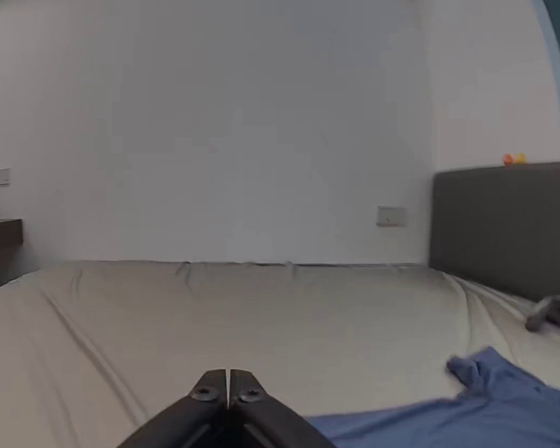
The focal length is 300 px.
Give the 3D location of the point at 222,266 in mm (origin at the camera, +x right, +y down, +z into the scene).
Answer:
(-263, 198, 1376)

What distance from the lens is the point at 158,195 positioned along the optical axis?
54.35 inches

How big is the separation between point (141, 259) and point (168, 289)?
1.607 ft

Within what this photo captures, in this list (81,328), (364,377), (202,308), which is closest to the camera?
(364,377)

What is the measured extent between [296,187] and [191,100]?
2.190 feet

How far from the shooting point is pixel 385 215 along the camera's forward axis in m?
1.566

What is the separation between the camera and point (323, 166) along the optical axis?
149.6 centimetres

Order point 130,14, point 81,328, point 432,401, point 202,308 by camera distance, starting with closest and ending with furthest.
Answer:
point 432,401 → point 81,328 → point 202,308 → point 130,14

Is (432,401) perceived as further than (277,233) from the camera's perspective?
No

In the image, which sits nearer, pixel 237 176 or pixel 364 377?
pixel 364 377

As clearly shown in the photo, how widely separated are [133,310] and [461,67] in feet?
5.871

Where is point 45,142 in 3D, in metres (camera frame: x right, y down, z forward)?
(-1.215, -0.460, 1.251)

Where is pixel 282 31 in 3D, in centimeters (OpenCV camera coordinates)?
(5.2, -101.0, 141.2)

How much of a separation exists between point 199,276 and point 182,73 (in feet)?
3.272

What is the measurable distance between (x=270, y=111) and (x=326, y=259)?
789 mm

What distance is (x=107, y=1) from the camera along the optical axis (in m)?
1.236

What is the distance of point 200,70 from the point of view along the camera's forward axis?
1.363 metres

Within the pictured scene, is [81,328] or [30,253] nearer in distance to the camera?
[81,328]

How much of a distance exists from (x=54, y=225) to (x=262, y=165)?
113.6 cm

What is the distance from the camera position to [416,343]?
66.0cm

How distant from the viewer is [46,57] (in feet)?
3.942

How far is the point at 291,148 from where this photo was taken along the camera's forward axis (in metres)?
1.464

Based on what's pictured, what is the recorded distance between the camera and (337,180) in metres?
1.512
